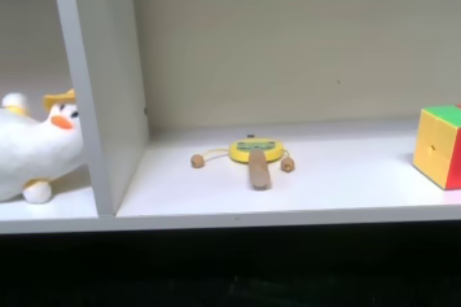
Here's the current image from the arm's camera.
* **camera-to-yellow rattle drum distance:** 15.1 in
